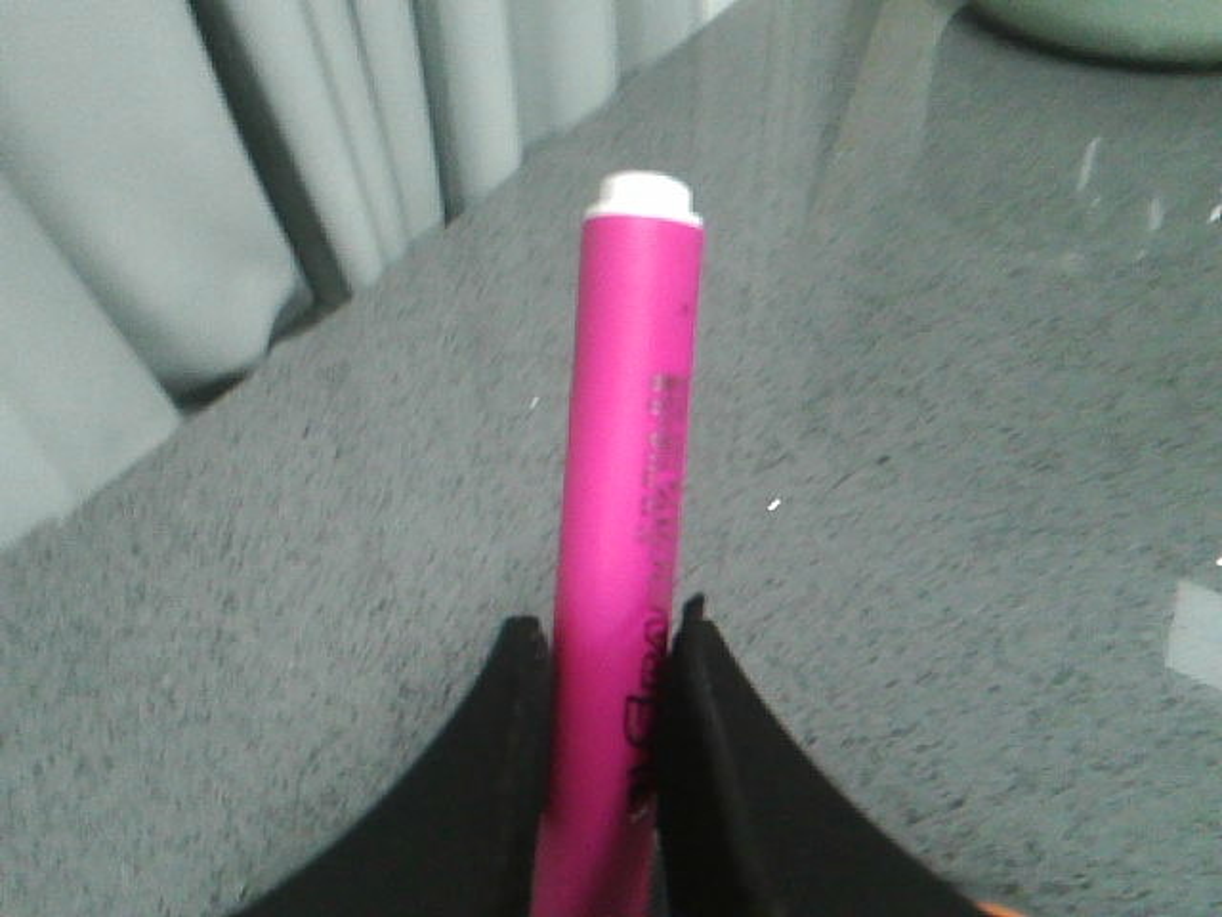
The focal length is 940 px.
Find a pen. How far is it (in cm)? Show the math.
Pixel: (629, 518)
Endpoints: (559, 541), (679, 550)
Span in the image = √((679 - 559)² + (550 - 541)²) = 120 px
Physical span ≈ 1.4 cm
Depth = focal length · physical span / span in the image = 940 · 1.4 / 120 = 11.0 cm
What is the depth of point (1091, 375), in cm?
39.8
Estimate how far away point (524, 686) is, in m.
0.093
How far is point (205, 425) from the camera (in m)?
0.387
